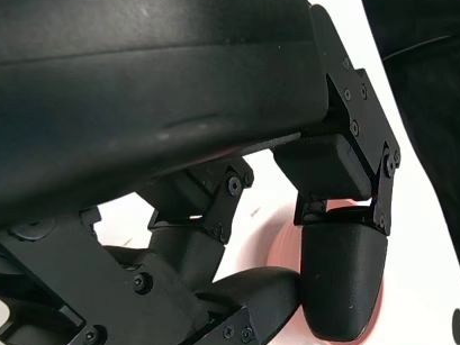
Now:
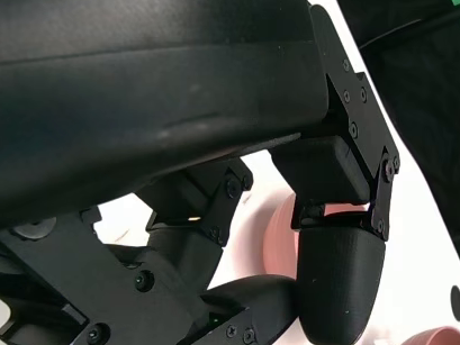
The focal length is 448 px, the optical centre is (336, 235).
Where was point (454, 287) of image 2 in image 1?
[457, 309]
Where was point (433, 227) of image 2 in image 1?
[441, 248]
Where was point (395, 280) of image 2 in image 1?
[397, 301]
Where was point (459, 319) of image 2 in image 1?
[458, 343]
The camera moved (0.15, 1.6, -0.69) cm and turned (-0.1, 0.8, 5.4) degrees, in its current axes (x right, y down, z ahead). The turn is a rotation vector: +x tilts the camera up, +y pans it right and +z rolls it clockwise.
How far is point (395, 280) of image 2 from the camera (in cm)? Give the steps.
Match in image 1: (397, 301)
Lens distortion: small
Without the rotation = (397, 301) rotated by (0.1, -0.8, -5.4) degrees = (397, 294)
Disparity in y = 294 - 280 = 14 px
Pixels from centre = 294 - 235 = 59 px
Depth = (focal length * move down - pixels from centre * move ahead) / disparity = (448 * 1.6 - 59 * (-0.69)) / 14 = (716.8 - (-40.71)) / 14 = 757.51 / 14 = 54.1 cm
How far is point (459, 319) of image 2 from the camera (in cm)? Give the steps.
Match in image 1: (458, 343)
Lens distortion: small
Without the rotation = (458, 343) rotated by (0.1, -0.8, -5.4) degrees = (461, 330)
Disparity in y = 330 - 319 = 11 px
Pixels from centre = 330 - 235 = 95 px
Depth = (focal length * move down - pixels from centre * move ahead) / disparity = (448 * 1.6 - 95 * (-0.69)) / 11 = (716.8 - (-65.55)) / 11 = 782.35 / 11 = 71.1 cm
